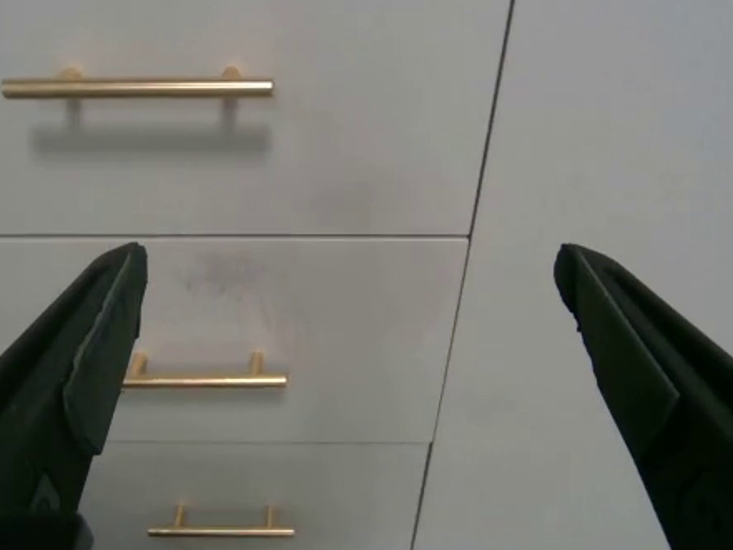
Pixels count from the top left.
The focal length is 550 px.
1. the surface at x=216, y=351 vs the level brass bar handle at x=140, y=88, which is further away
The surface at x=216, y=351.
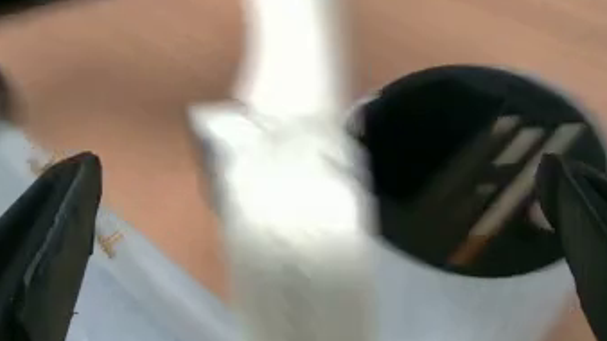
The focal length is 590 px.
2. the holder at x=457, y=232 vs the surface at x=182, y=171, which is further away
The surface at x=182, y=171.
